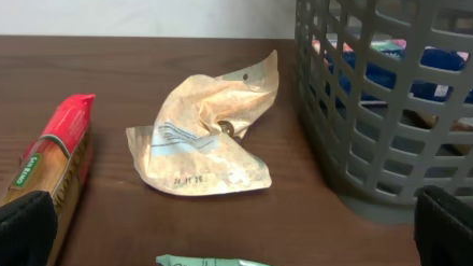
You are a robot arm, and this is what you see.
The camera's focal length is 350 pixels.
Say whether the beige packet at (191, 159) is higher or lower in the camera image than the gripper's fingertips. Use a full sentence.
The beige packet at (191, 159) is higher in the camera image.

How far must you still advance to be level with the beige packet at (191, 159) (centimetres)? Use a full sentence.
Projected onto the approach axis, the distance from the fingertips to the beige packet at (191, 159) comes to 17.3 centimeters.

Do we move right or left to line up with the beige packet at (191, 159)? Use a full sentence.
To line up with the beige packet at (191, 159), the gripper must shift left.

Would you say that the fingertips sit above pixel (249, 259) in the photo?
Yes.

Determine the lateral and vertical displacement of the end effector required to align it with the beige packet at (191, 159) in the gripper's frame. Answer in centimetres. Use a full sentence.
It's 2.3 centimeters to the left and 11.5 centimeters down in the gripper's frame.

